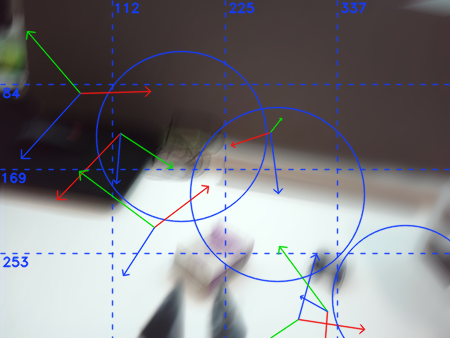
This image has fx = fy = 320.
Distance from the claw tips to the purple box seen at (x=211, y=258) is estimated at 25cm.
